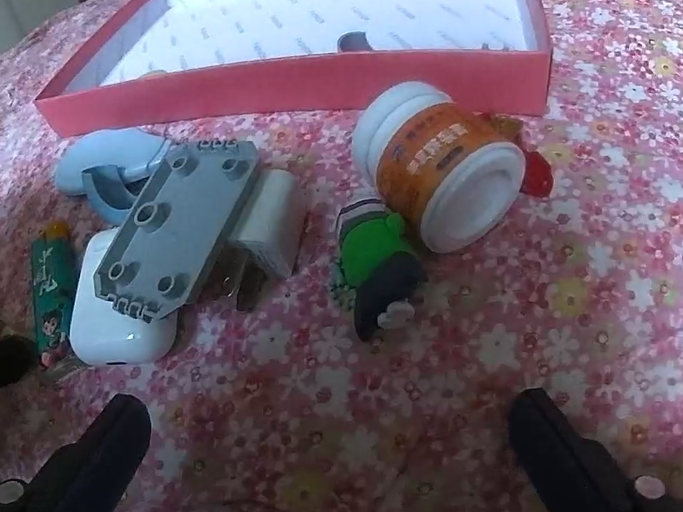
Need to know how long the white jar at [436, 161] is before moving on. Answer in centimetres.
It's about 5.6 cm long.
